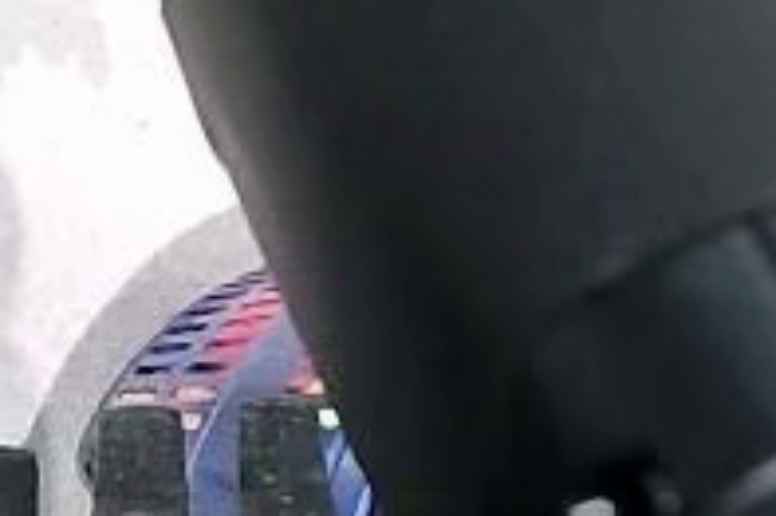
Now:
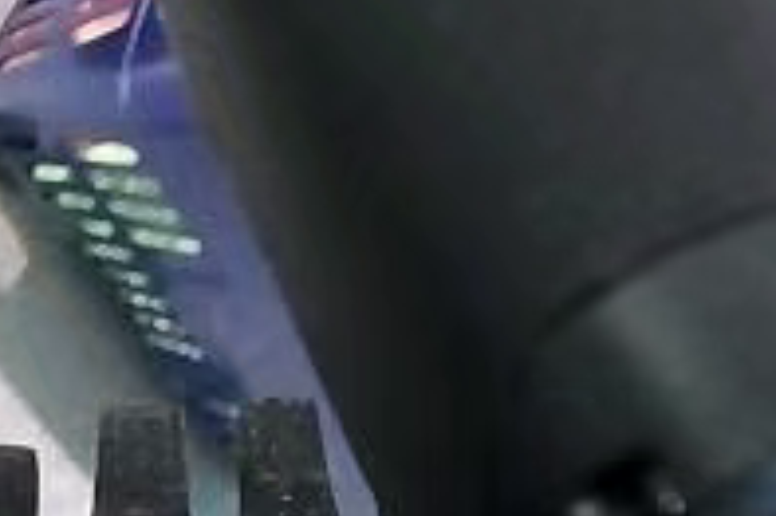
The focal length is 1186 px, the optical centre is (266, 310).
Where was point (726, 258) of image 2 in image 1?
on the gripper
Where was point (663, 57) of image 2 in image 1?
on the gripper
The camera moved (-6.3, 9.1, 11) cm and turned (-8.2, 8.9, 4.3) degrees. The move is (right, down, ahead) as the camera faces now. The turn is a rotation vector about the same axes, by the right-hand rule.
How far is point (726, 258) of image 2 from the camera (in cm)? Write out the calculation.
Match in image 1: it moves with the camera, so can't triangulate
Estimated depth ≈ 5.0 cm
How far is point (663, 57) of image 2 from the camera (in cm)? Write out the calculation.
Match in image 1: it moves with the camera, so can't triangulate
Estimated depth ≈ 5.5 cm
